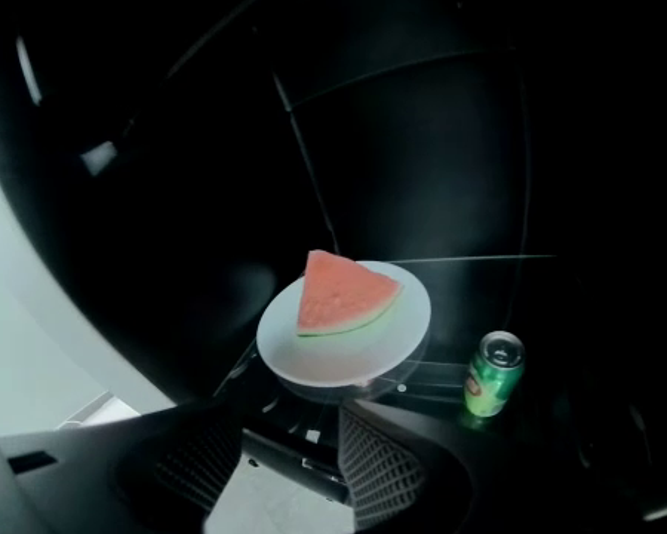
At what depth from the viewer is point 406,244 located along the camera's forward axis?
33.7 centimetres

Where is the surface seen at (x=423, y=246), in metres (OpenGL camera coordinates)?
(0.134, 0.031, -0.331)

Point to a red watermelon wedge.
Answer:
[341, 294]

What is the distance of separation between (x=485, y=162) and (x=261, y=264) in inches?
11.58

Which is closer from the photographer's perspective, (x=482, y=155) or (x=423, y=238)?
(x=482, y=155)

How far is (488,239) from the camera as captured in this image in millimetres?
291

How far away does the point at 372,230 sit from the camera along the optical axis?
34.4 centimetres

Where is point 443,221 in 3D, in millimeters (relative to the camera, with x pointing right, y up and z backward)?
(152, 64, -302)

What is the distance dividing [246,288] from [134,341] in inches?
4.65

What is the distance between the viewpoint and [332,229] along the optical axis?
0.360m

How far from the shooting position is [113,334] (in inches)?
4.23

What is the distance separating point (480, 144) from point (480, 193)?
0.060m

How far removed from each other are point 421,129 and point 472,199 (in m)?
0.107

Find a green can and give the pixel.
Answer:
(494, 374)

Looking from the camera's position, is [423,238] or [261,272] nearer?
[261,272]

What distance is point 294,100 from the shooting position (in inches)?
10.75

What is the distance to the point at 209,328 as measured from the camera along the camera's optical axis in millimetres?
178

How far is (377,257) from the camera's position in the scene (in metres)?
0.365
